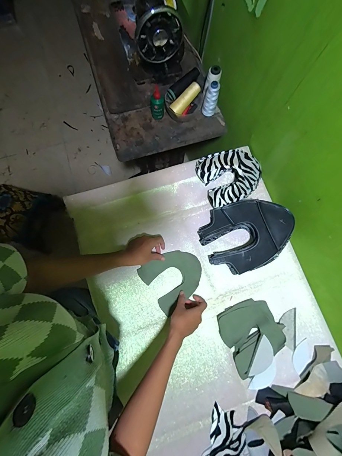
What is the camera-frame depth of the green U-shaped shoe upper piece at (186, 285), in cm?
62.2
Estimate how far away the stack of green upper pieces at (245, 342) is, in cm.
57.3
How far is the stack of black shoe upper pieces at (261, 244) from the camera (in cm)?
60.0
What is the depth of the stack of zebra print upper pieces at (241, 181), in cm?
65.3
